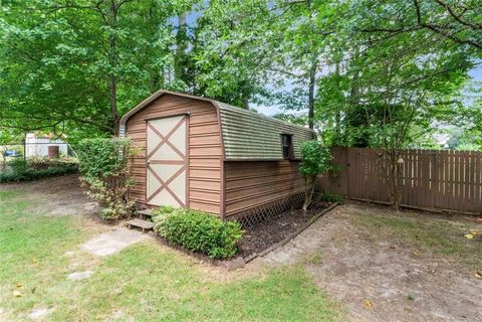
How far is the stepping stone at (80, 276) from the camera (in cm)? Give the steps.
Endpoints: (67, 277), (92, 274)
Actual size: about 38.6 cm
Size in the image = sqrt((92 - 67)^2 + (277 - 274)^2) = 25 px
Focal length: about 240 px
Distance from the camera = focal length * actual size / size in the image = 240 * 38.6 / 25 = 370.6 cm
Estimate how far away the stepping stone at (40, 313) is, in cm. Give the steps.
Endpoints: (28, 315), (52, 311)
Actual size: about 28.0 cm
Size in the image = sqrt((52 - 28)^2 + (315 - 311)^2) = 24 px
Distance from the camera = focal length * actual size / size in the image = 240 * 28.0 / 24 = 280.0 cm
